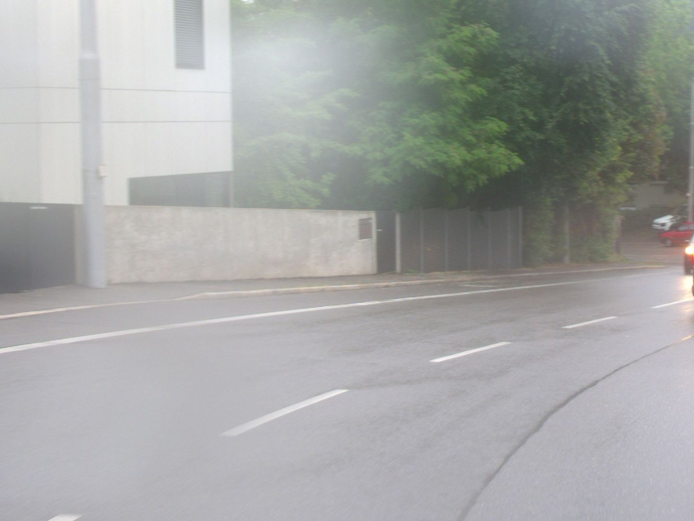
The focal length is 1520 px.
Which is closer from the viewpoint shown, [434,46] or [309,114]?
[309,114]

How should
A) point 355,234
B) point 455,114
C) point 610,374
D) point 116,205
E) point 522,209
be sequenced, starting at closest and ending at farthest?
1. point 610,374
2. point 116,205
3. point 355,234
4. point 455,114
5. point 522,209

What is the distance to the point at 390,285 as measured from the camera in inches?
1256

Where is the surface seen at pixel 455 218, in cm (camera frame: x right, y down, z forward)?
(289, -111, 4035)

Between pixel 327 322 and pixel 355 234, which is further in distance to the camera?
pixel 355 234

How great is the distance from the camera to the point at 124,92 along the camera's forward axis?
28.4 metres

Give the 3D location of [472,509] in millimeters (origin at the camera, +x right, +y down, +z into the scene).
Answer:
(707, 1390, 8587)

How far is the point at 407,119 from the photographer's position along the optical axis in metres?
38.2

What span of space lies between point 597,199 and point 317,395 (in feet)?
121

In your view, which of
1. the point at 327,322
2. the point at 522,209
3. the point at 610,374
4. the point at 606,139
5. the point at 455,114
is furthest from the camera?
the point at 522,209

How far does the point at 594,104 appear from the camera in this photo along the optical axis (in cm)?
3924

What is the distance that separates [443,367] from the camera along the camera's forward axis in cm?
1604

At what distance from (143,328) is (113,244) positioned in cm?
536

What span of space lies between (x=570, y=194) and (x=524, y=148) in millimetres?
9355

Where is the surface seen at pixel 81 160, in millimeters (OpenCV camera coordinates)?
(-4750, -1786, 27247)

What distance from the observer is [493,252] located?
4315cm

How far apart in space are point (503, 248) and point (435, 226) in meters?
5.43

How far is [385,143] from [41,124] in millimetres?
12463

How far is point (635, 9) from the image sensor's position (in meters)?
39.0

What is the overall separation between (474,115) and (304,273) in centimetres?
954

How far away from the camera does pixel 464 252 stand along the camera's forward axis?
41.0 m

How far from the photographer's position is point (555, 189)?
43.8m

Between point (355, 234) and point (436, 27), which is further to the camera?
point (436, 27)
